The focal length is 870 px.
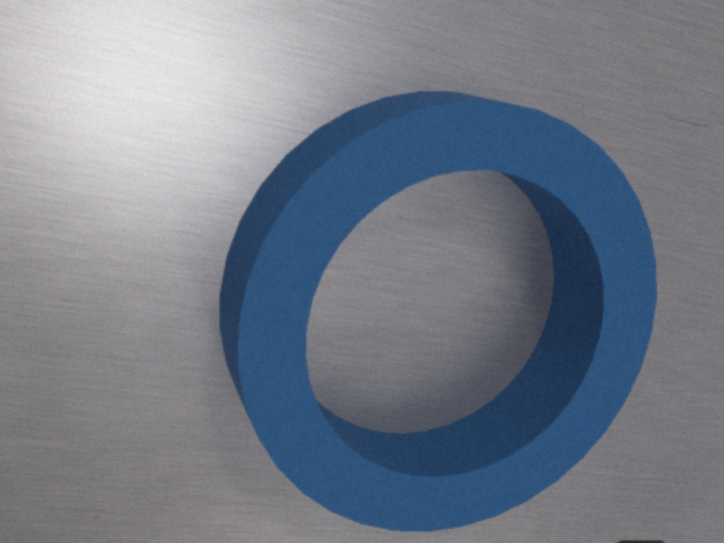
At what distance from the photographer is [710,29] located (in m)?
0.231

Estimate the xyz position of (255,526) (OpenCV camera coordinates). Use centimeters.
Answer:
(-2.8, 6.7, 23.0)

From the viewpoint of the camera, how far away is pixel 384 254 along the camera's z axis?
21.9 centimetres

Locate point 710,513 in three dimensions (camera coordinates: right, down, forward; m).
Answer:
(0.112, 0.078, 0.282)

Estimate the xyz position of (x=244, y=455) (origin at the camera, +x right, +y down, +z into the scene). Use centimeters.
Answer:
(-3.0, 4.7, 22.3)

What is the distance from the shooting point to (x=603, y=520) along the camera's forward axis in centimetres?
26.8

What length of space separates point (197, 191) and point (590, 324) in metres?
0.103

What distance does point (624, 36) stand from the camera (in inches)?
8.81

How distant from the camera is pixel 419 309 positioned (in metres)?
0.227

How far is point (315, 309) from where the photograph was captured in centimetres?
21.8

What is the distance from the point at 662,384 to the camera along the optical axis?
0.260 m

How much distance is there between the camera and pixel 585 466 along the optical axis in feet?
0.851

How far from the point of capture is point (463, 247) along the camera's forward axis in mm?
226
